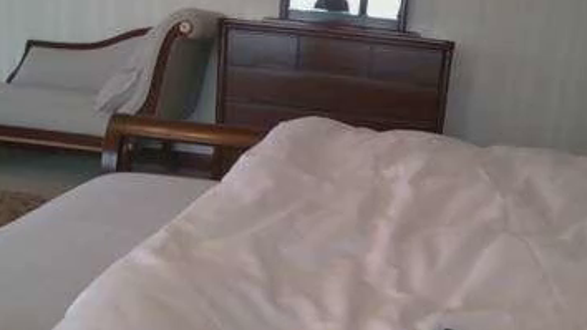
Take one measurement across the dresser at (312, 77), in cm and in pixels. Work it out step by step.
True size ~ 111.9 cm
Opposite edges: (218, 71), (446, 87)
Size in pixels = sqrt((446 - 218)**2 + (87 - 71)**2) = 229 px
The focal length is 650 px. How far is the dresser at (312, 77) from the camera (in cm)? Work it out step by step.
Distance = focal length * true size / size in pixels = 650 * 111.9 / 229 = 317.6 cm
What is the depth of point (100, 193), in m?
1.526
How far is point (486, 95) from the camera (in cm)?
363.6
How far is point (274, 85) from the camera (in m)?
3.204
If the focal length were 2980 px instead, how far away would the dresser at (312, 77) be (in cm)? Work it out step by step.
Distance = focal length * true size / size in pixels = 2980 * 111.9 / 229 = 1456.2 cm
